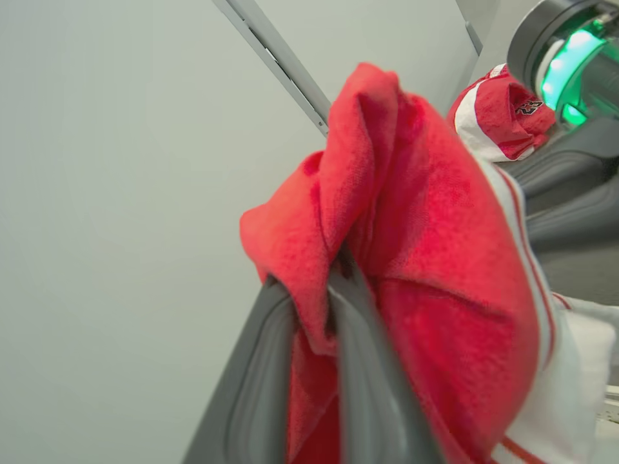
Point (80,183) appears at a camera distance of 0.42 meters.
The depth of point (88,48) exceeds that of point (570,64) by 0.31 meters.
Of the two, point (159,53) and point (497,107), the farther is point (159,53).
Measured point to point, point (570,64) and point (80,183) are 0.52 meters apart.
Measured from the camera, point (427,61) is 1.07 meters away.
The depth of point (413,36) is 1.02 meters.
